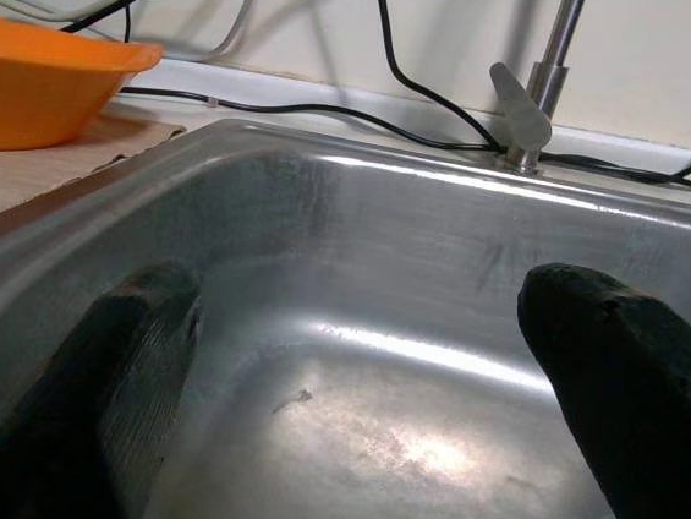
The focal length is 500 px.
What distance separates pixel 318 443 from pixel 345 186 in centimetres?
20.0

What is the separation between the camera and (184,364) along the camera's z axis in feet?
0.299

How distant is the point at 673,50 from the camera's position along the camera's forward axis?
1.414ft

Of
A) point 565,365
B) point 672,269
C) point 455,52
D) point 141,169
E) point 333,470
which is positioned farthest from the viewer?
point 455,52

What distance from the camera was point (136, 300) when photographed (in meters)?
0.076

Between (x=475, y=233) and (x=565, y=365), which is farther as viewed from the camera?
(x=475, y=233)

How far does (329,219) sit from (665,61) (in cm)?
33.1

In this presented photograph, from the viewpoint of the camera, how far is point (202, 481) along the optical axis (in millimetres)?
321

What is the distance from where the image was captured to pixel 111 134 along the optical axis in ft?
1.093

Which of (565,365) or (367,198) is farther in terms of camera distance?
(367,198)

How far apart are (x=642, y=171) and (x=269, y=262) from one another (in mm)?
351

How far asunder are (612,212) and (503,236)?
0.084 metres

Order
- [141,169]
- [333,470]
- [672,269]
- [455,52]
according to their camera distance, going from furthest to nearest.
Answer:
[455,52] → [672,269] → [333,470] → [141,169]

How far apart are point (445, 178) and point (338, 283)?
130 millimetres

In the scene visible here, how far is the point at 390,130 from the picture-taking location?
46.7 centimetres

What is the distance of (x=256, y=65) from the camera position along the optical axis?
484 mm

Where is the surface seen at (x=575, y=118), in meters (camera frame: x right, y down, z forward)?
(0.220, -0.135, 0.469)

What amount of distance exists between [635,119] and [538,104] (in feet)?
0.416

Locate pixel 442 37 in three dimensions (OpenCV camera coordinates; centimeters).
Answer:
(9.0, -20.7, 45.2)

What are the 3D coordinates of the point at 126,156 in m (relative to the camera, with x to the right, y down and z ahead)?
(-0.139, -0.066, 0.304)

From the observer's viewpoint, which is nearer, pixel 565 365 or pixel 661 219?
pixel 565 365

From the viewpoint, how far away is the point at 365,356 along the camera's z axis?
44.2 cm

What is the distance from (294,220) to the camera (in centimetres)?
40.1
